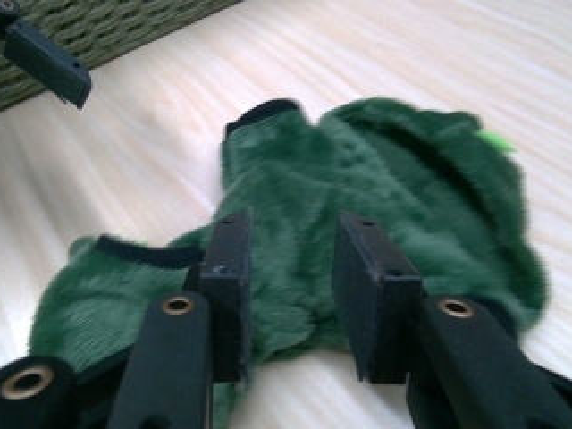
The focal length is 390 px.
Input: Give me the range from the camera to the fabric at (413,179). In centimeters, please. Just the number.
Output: 21.3
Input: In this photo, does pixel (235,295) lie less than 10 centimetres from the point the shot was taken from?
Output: yes
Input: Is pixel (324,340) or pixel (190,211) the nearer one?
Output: pixel (324,340)
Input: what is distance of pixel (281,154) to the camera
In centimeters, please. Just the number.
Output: 20.3
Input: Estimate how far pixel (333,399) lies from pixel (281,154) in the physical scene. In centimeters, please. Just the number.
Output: 11.9
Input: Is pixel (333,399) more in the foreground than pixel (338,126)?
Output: yes
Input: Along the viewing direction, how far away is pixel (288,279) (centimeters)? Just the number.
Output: 17.2
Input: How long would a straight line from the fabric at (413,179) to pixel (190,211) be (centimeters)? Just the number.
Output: 12.6
